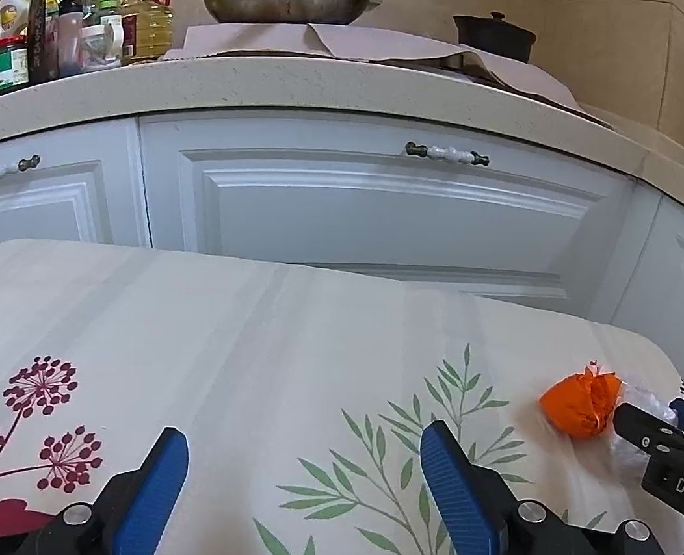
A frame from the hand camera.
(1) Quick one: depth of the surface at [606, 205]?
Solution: 59.1 cm
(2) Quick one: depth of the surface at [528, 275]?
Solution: 64.6 cm
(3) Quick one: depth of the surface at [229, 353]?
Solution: 23.7 cm
